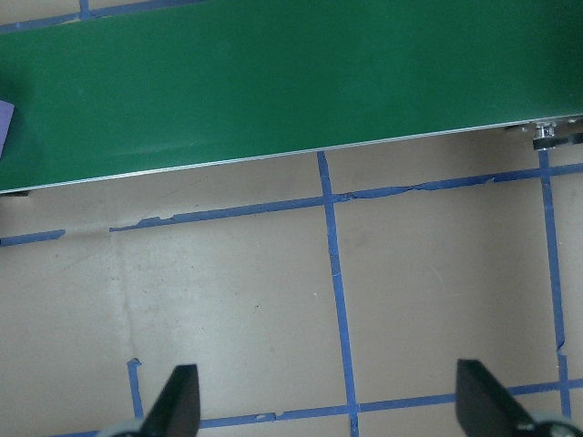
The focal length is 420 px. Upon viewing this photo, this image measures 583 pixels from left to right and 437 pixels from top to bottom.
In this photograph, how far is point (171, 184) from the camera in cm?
48.3

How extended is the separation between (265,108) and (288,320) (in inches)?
9.43

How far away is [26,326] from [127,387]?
0.140m

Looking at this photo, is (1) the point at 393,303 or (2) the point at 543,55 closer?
(2) the point at 543,55

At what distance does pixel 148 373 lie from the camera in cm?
49.6

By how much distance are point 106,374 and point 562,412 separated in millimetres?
532

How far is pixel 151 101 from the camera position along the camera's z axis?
407mm

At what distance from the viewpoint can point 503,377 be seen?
0.481 m

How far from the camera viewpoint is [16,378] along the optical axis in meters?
0.502

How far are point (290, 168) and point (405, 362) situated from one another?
25.9 centimetres

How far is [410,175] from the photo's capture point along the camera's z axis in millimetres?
473

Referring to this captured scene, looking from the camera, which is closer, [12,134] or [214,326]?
[12,134]

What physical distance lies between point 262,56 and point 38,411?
1.594ft

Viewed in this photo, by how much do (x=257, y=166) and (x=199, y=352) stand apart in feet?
0.747

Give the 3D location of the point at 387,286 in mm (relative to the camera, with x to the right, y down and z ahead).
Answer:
(105, 78, 480)

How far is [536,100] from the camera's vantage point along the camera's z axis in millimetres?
392

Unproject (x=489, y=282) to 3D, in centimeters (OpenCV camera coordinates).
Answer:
(22.0, 7.3, 47.6)

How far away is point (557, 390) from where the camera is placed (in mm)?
480

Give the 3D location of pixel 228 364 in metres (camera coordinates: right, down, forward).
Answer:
(-0.078, 0.171, 0.491)

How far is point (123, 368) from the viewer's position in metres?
0.496
